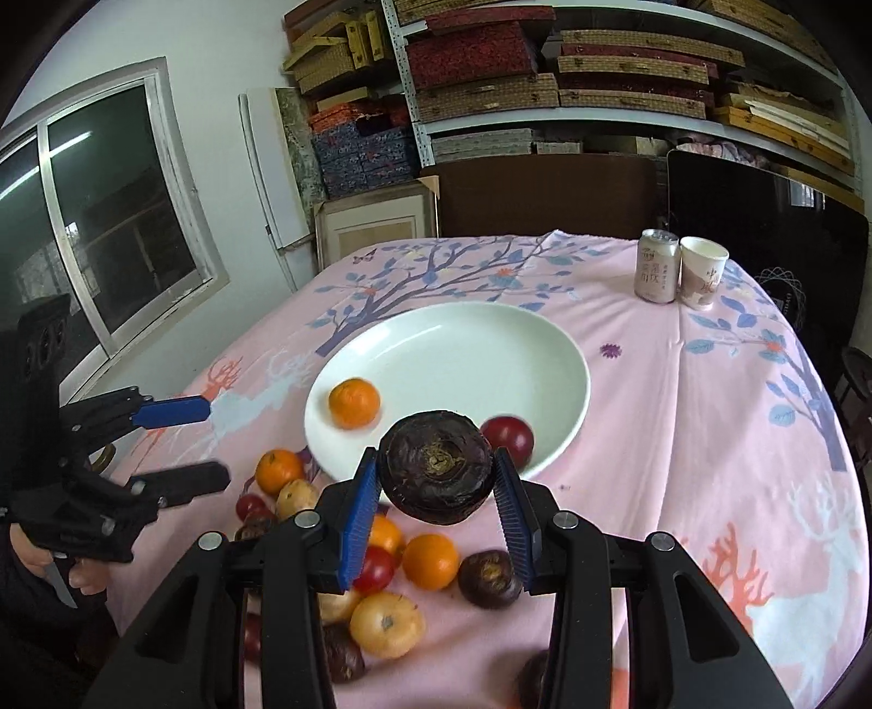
Q1. Mirror this picture across its horizontal midline: is the paper cup now right or left of centre?
A1. right

Q2. Rotate the picture 90 degrees anticlockwise: which edge, bottom or top, is the paper cup now closer to?
A2. top

Q3. Would the wrinkled dark fruit at (434,456) lead if the wrinkled dark fruit at (434,456) and the paper cup got reeled in toward the camera together?
A3. yes

Q4. With y measured upward from the image's bottom edge, is the y of the paper cup less than the y of the small orange at (431,559)?
A4. no

Q5. If this image were a map with north pointing down, which of the paper cup or the small orange at (431,559) would lie further north?
A5. the small orange

Q6. If depth keying removed only the more distant of the small orange at (431,559) and the wrinkled dark fruit at (434,456), would the wrinkled dark fruit at (434,456) disappear from the picture?
A6. no

